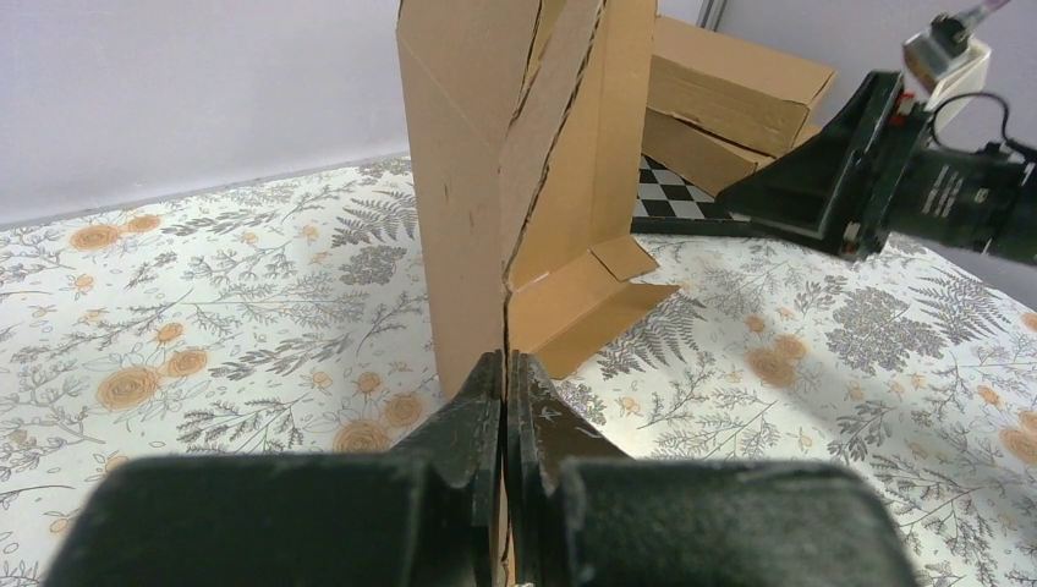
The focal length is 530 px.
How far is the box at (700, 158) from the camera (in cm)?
63.2
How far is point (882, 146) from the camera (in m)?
0.322
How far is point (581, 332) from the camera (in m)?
0.483
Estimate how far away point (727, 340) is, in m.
0.503
